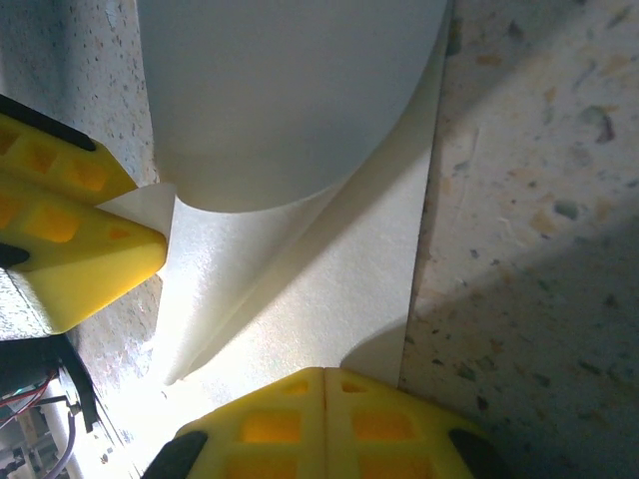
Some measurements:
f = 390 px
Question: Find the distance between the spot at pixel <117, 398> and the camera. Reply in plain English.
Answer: Maybe 27.3 centimeters.

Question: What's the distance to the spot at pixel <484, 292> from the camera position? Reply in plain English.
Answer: Roughly 6.0 centimeters.

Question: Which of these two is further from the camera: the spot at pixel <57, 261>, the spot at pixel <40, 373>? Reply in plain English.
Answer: It would be the spot at pixel <40, 373>.

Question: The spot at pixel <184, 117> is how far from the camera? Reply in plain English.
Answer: I'd say 11.0 centimeters.

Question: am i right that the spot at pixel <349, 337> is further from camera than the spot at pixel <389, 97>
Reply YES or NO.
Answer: YES

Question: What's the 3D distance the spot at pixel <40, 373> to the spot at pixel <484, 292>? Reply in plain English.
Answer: The distance is about 43.8 centimeters.

